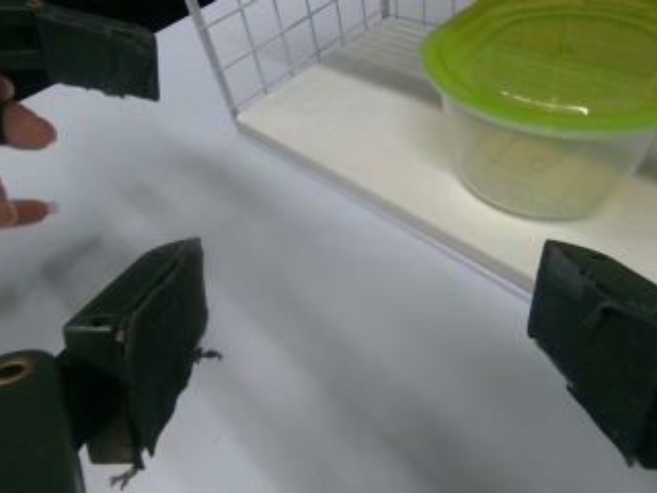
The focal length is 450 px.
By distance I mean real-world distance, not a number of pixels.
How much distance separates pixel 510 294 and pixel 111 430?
0.546 ft

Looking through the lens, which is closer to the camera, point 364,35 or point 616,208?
point 616,208

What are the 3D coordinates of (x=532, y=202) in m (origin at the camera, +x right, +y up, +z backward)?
(0.085, 0.019, -0.187)

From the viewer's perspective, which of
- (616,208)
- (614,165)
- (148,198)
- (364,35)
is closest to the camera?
(614,165)

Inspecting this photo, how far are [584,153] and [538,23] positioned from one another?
0.073 metres

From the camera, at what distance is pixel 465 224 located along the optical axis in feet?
0.662

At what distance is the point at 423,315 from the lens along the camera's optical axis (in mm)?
191

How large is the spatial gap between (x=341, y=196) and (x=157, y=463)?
15.3 centimetres

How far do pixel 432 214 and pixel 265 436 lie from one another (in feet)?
0.393

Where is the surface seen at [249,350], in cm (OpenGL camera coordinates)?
(-3.4, -4.5, -19.4)

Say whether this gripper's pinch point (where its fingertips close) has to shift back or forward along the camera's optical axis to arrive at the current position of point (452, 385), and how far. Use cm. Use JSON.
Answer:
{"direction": "forward", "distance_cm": 5.8}

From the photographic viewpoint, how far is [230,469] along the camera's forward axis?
0.163m

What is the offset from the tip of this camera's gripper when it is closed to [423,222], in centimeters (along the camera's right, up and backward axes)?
(3.7, 1.7, -9.6)

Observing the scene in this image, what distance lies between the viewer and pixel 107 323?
0.064 m

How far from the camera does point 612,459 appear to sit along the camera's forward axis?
14.6cm

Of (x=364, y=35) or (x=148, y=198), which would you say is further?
(x=364, y=35)

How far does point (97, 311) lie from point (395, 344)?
137 mm

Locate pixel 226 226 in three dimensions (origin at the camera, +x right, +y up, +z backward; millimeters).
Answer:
(-56, 11, -246)

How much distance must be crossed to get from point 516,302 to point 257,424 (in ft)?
0.383

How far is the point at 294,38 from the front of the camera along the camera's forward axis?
0.380m

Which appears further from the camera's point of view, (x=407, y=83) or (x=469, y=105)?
(x=407, y=83)

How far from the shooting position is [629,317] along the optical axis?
0.070m

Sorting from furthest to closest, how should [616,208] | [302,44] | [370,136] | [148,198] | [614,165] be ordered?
[302,44]
[148,198]
[370,136]
[616,208]
[614,165]

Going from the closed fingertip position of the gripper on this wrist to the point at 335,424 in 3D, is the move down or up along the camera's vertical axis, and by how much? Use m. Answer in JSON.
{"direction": "down", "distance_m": 0.060}

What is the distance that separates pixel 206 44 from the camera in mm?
254

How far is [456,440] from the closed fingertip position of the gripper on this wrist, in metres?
0.085

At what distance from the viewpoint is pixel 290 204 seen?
249 millimetres
